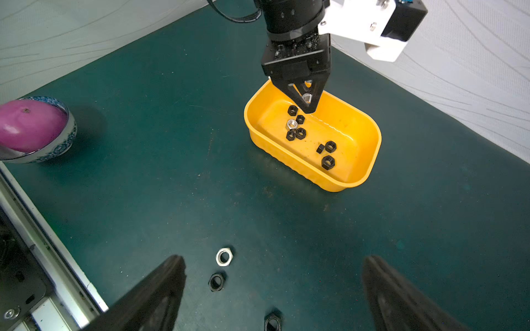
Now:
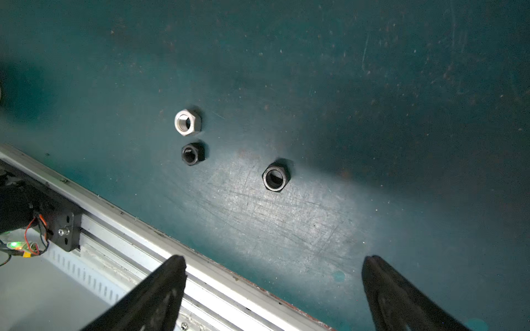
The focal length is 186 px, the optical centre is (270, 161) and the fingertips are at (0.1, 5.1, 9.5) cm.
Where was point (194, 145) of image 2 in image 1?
[221, 275]
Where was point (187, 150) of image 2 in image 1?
[215, 278]
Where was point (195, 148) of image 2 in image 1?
[221, 278]
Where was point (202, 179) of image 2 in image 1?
[212, 305]
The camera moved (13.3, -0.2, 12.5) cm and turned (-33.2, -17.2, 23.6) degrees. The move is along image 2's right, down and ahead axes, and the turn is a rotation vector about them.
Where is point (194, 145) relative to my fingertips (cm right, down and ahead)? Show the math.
Same point in image 1: (221, 275)
Lens distortion: small
With the camera's turn undone = (221, 275) rotated by (33.2, 17.2, -23.6) degrees = (302, 155)
Shift in x = 302 - 194 = 108 px
Pixels from centre = 302 - 270 = 32 px
Depth = (focal length * move right - pixels from centre * move ahead) / shift = (186 * 13.3 - 32 * 12.5) / 108 = (2473.8 - 400) / 108 = 2073.8 / 108 = 19.2 cm
Right of the camera = (x - centre x) * depth / focal length = (194 - 270) * 19.2 / 186 = -7.8 cm
Down from the camera = (y - centre y) * depth / focal length = (145 - 161) * 19.2 / 186 = -1.7 cm
From the fingertips = (right, down, depth) - fingertips = (-7.8, -1.7, 19.2) - (0.1, 5.1, 9.5) = (-7.9, -6.8, 9.7) cm
Between the fingers? no
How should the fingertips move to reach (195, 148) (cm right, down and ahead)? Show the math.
Same point in image 1: (221, 278)
Lens distortion: small
With the camera's turn undone = (221, 278) rotated by (33.2, 17.2, -23.6) degrees = (303, 157)
Shift in x = 303 - 195 = 108 px
Pixels from centre = 303 - 270 = 33 px
Depth = (focal length * move right - pixels from centre * move ahead) / shift = (186 * 13.3 - 33 * 12.5) / 108 = (2473.8 - 412.5) / 108 = 2061.3 / 108 = 19.1 cm
Right of the camera = (x - centre x) * depth / focal length = (195 - 270) * 19.1 / 186 = -7.7 cm
Down from the camera = (y - centre y) * depth / focal length = (148 - 161) * 19.1 / 186 = -1.3 cm
From the fingertips = (right, down, depth) - fingertips = (-7.7, -1.3, 19.1) - (0.1, 5.1, 9.5) = (-7.8, -6.4, 9.6) cm
Between the fingers? no
